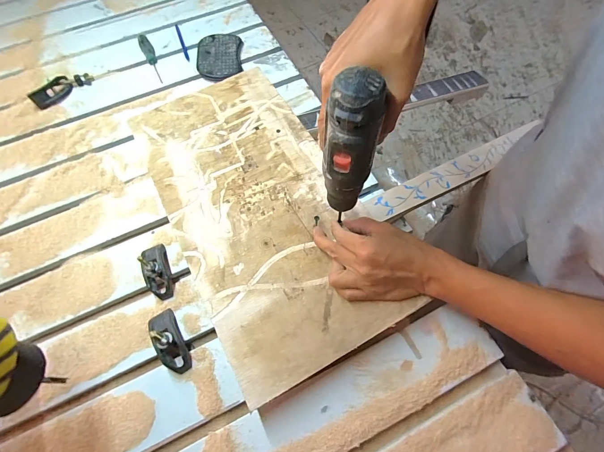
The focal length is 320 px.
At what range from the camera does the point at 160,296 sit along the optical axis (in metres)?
0.46

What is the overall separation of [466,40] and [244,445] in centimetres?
225.0

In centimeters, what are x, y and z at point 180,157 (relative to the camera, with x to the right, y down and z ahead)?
(-19.8, -11.1, 51.6)

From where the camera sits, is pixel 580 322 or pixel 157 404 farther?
pixel 157 404

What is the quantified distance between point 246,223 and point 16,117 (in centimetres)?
55.5

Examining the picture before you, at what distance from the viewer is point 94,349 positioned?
1.433 feet

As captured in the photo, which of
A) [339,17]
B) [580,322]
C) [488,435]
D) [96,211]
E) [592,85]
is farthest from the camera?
[339,17]

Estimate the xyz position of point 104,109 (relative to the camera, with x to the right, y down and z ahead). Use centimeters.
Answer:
(-40.3, -23.8, 64.6)

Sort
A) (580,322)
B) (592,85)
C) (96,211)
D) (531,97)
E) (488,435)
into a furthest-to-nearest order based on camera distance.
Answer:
(531,97), (96,211), (488,435), (580,322), (592,85)

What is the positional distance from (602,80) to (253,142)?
423mm

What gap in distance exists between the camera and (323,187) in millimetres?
485

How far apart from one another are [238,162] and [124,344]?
0.31m

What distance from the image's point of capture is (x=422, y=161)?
5.027 feet

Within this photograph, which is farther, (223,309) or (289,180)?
(289,180)

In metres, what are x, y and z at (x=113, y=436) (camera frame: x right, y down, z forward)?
(-0.230, 0.258, 0.388)

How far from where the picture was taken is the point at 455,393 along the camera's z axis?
0.42m

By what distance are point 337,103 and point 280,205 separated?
238mm

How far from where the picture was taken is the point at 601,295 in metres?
0.31

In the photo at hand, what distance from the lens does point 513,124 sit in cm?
159.5

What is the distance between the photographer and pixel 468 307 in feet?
1.18

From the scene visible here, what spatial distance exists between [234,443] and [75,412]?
21.0 centimetres

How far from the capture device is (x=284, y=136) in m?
0.53

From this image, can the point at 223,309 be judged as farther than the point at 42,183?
No
